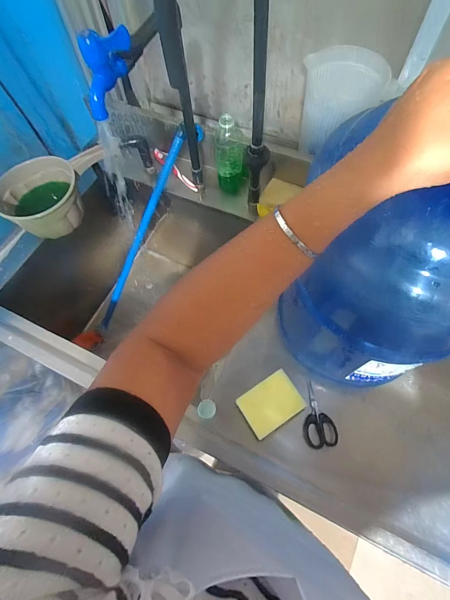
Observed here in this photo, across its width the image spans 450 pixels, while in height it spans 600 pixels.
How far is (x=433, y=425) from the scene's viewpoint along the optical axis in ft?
1.739

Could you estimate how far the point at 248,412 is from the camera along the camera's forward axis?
535mm

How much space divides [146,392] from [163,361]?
0.028m

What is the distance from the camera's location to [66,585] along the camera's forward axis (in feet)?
0.470

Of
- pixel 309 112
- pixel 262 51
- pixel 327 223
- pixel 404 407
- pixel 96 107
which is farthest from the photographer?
pixel 309 112

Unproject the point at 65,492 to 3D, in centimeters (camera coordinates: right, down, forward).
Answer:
(-8.6, 10.3, 16.7)

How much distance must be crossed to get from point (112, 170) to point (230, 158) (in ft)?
1.069

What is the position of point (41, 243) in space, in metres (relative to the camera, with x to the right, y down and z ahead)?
(-0.455, -0.141, 0.771)

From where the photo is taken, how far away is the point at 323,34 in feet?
1.929

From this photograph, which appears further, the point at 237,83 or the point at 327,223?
the point at 237,83

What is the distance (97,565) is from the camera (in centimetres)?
15.8

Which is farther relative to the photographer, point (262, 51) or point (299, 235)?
point (262, 51)

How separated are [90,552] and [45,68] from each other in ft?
3.789

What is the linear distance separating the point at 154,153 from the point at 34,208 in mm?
344

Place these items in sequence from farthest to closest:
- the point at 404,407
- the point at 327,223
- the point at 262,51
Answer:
the point at 404,407
the point at 262,51
the point at 327,223

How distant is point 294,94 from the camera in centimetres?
71.1

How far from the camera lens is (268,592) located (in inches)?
8.97

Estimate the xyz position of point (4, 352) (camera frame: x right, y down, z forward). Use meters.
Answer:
(-0.587, 0.139, 0.828)

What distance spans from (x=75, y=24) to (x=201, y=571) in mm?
1057

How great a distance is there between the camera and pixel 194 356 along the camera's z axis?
0.266 m

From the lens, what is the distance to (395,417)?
21.24 inches

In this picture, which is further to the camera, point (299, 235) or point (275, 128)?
point (275, 128)

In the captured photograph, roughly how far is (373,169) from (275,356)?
17.55 inches
